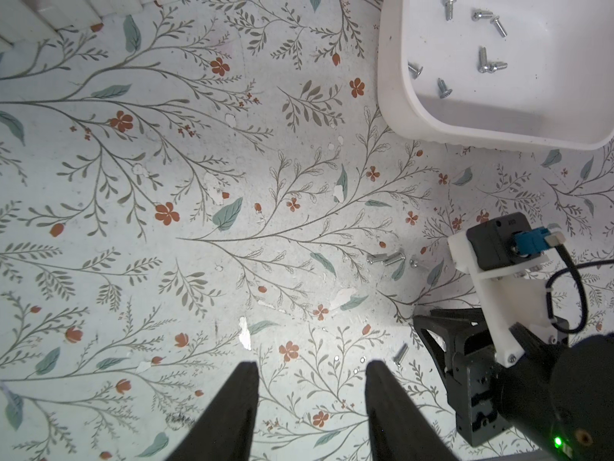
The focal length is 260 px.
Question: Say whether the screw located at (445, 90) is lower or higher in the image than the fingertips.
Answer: In the image, the screw located at (445, 90) appears higher than the fingertips.

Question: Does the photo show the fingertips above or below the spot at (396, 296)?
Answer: The fingertips appear below the spot at (396, 296) in the photo.

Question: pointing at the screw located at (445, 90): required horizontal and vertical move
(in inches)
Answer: Adjust 5.2 inches right and 3.4 inches up.

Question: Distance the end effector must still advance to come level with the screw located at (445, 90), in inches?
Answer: About 9.2 inches, forward only.

